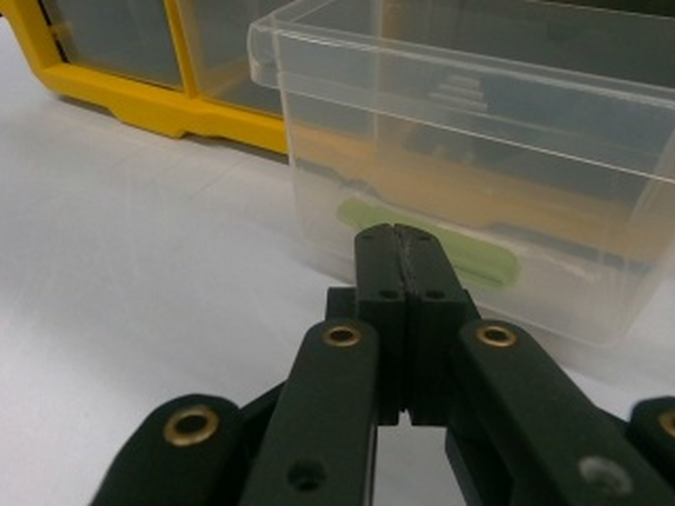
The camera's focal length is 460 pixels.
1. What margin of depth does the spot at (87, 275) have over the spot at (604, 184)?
Approx. 98 mm.
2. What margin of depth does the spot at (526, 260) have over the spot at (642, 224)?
Approx. 22 mm.
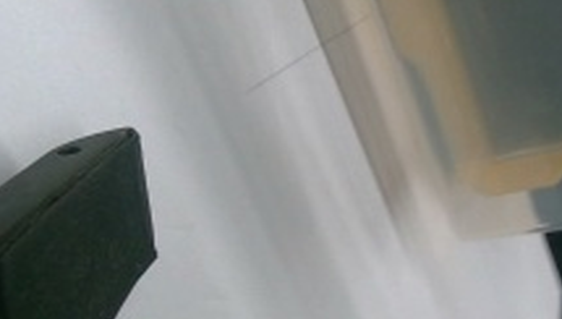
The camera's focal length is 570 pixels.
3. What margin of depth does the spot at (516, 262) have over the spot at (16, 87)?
Approx. 241 mm.
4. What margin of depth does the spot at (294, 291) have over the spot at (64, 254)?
Approx. 82 mm.
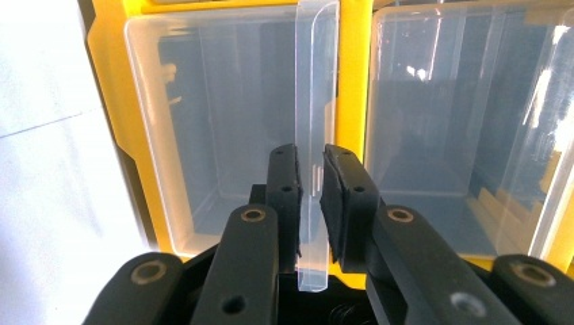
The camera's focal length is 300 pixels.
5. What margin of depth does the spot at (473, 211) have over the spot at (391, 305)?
Approx. 116 mm.
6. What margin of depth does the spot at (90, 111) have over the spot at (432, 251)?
Approx. 69 mm.
